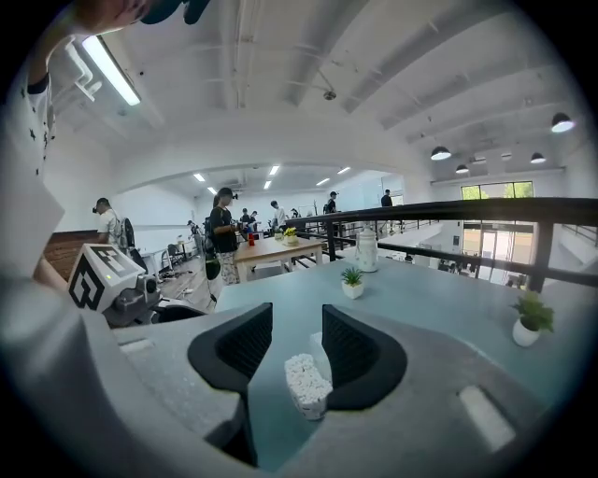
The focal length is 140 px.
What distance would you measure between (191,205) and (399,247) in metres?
7.080

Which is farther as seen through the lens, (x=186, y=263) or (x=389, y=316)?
(x=186, y=263)

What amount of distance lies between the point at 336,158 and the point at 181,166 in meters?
3.234

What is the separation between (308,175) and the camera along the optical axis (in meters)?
5.229

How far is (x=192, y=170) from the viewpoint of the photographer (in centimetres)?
208.4

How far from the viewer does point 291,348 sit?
24.4cm

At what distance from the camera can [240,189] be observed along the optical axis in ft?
16.832

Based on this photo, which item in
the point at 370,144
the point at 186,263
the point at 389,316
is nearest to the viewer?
the point at 389,316

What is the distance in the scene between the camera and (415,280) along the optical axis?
0.397m

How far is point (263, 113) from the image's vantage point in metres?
2.358

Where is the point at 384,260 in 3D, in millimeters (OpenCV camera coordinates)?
(426, 118, 624)

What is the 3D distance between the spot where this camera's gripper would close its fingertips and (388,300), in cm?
37.7

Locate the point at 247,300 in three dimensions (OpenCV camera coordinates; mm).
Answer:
(-176, 223, 457)

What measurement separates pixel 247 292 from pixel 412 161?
6387 mm

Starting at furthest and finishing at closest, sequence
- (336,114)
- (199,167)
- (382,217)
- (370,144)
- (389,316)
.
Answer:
(370,144) > (336,114) > (199,167) > (382,217) > (389,316)

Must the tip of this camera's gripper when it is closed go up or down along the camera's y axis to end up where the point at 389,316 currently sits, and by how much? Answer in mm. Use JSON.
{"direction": "down", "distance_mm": 140}

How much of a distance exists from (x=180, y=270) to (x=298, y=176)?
16.849ft

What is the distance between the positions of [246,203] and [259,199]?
58.7 centimetres

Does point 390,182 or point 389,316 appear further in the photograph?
point 390,182

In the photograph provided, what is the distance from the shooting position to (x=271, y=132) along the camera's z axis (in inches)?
96.91

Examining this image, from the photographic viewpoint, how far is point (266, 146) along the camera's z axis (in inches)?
97.21

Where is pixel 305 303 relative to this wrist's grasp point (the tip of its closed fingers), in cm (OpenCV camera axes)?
(3.0, 15.0, 29.7)

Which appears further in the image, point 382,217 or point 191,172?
point 191,172

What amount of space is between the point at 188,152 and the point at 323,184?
16.222 feet

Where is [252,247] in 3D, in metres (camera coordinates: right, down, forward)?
(-0.494, 0.122, 1.519)

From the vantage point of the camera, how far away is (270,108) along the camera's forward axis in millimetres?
2391

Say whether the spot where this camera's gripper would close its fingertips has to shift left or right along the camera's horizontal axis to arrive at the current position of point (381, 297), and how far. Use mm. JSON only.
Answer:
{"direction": "right", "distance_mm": 256}
